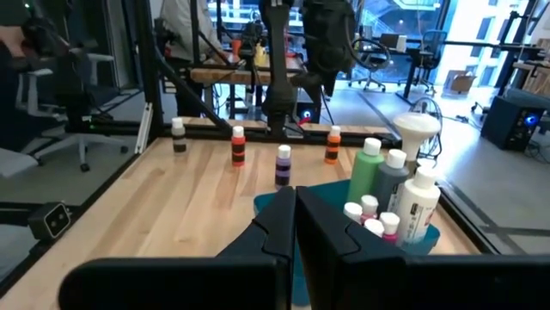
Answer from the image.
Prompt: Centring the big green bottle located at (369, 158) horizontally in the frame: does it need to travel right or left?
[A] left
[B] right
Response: A

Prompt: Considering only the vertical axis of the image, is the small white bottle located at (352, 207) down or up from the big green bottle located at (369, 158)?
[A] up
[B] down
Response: B

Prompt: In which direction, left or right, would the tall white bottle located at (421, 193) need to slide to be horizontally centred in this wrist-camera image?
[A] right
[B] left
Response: B

